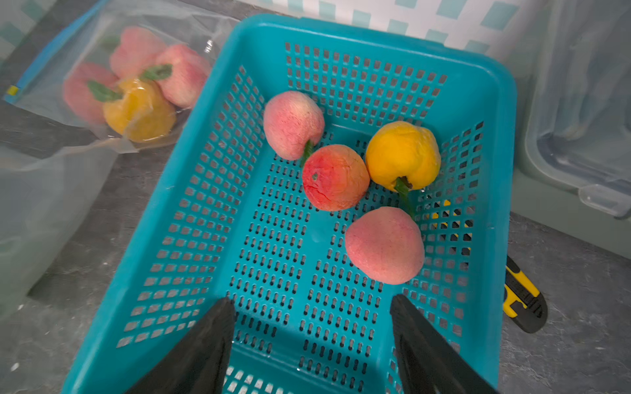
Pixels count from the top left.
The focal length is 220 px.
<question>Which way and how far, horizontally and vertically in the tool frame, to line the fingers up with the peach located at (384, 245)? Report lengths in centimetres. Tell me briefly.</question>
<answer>Move the gripper 6 centimetres right and 4 centimetres down.</answer>
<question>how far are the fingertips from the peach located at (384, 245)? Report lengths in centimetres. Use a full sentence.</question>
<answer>Measured at the fingertips, my distance to the peach located at (384, 245) is 12 centimetres.</answer>
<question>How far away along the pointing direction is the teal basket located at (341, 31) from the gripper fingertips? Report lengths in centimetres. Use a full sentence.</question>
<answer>The teal basket located at (341, 31) lies ahead of the gripper tips, along the gripper axis, by 19 centimetres.</answer>
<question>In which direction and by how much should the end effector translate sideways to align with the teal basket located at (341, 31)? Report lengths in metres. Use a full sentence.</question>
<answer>The TCP must translate sideways to align with the teal basket located at (341, 31), by 0.03 metres right.</answer>
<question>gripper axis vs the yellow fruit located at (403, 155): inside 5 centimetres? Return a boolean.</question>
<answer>false</answer>
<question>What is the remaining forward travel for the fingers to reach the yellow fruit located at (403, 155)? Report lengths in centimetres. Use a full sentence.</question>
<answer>Looking down the gripper's axis, the fingertips are behind the yellow fruit located at (403, 155) by 15 centimetres.</answer>
